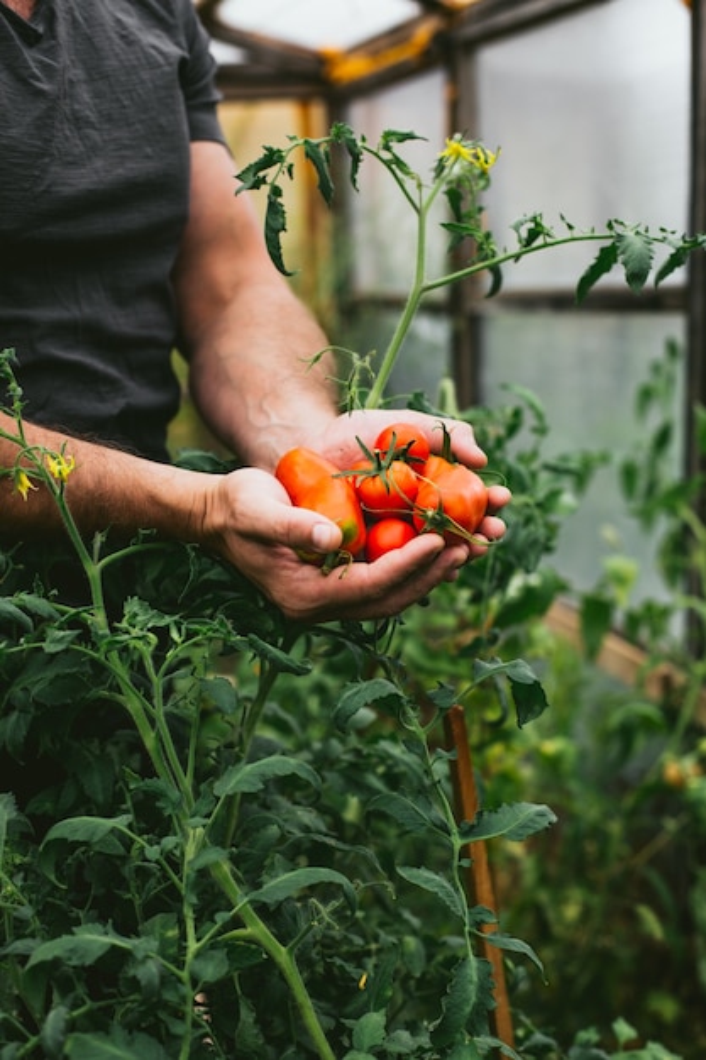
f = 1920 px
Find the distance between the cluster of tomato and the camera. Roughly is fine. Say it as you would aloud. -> Five feet.
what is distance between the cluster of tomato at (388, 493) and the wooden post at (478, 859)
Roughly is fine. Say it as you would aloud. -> One foot.
